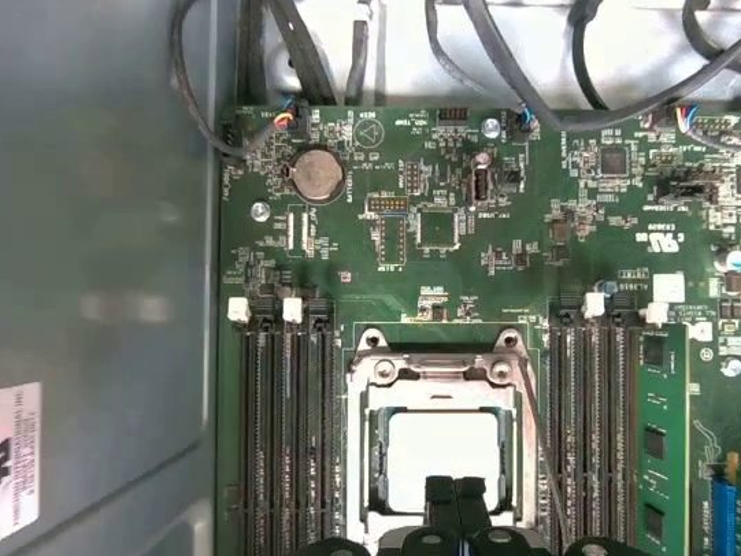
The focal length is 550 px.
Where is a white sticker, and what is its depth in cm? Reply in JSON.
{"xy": [11, 463], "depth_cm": 11.0}
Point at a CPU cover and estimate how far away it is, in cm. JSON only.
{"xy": [436, 378], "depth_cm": 21.5}
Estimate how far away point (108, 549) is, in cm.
14.6
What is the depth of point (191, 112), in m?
0.189
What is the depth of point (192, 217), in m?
0.202
